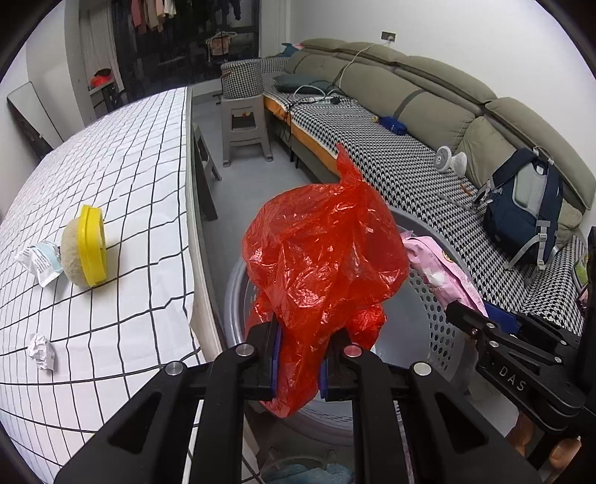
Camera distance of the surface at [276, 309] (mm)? That's 91 mm.
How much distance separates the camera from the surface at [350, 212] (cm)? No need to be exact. That's 9 cm.
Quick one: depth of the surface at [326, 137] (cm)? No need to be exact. It's about 95 cm away.
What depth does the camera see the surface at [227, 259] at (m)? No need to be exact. The camera is 1.06 m from the surface at [227, 259].
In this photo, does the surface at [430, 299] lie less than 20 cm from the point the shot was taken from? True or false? false
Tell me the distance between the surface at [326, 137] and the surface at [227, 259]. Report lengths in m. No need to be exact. ~0.74 m
